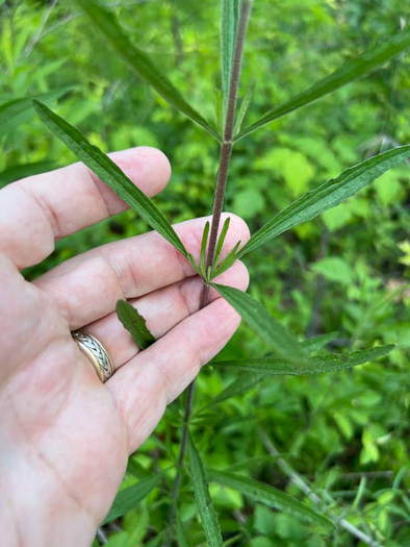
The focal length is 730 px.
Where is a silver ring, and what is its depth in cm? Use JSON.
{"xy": [95, 353], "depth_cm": 28.6}
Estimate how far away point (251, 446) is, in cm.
39.1
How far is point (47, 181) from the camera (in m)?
0.285
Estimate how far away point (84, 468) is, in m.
0.261
